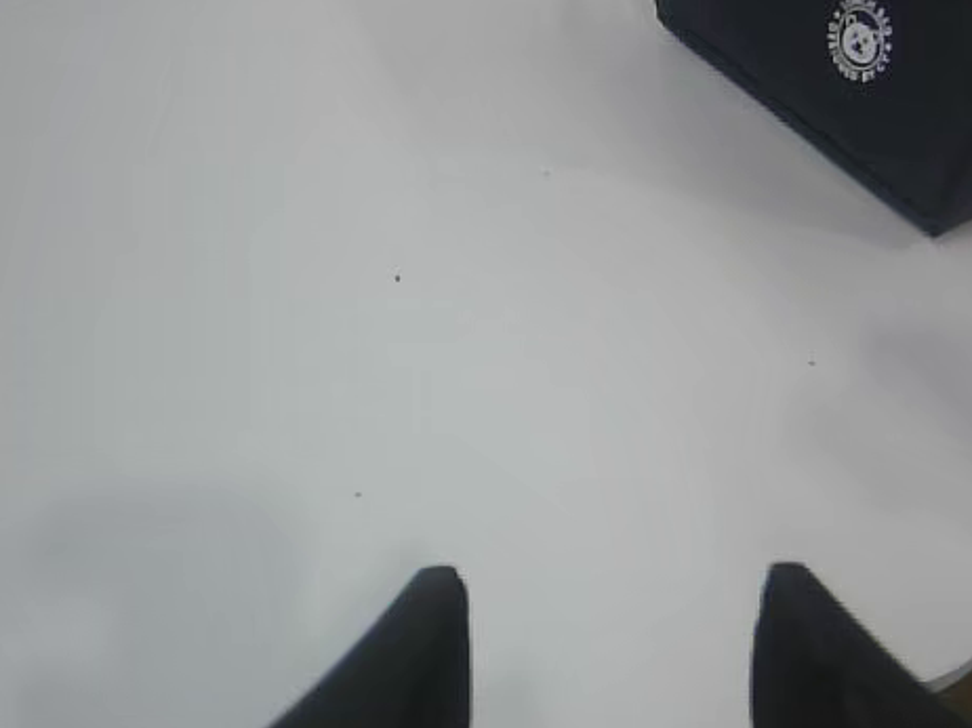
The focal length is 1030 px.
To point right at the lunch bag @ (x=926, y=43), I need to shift 106 mm right and 52 mm up.
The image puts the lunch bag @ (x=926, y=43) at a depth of 341 mm.
